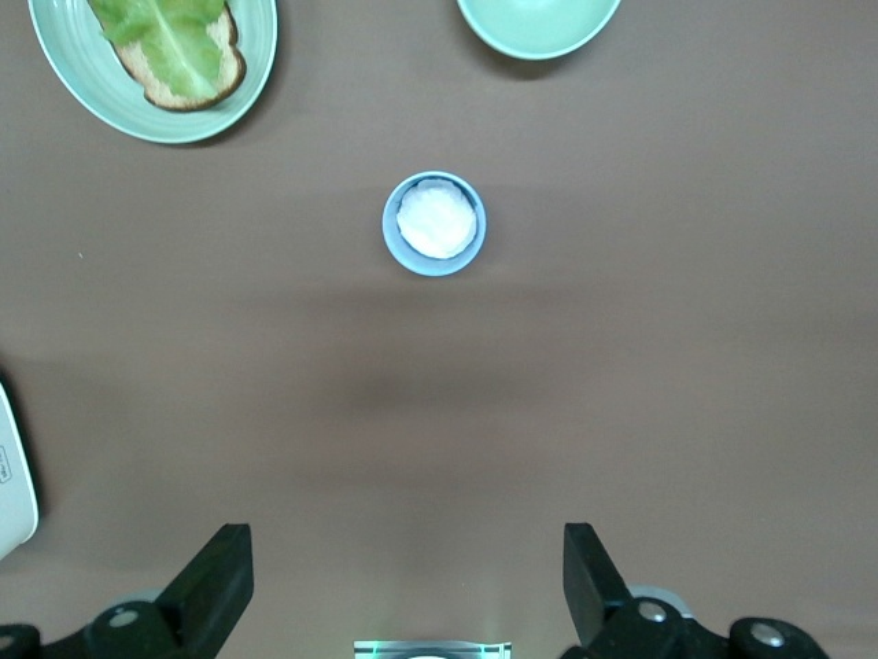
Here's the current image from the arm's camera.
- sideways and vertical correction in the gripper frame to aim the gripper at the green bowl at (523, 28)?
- Right 77 millimetres and up 294 millimetres.
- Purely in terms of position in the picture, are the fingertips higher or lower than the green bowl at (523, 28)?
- Lower.
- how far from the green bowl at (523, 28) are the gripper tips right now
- 431 millimetres.
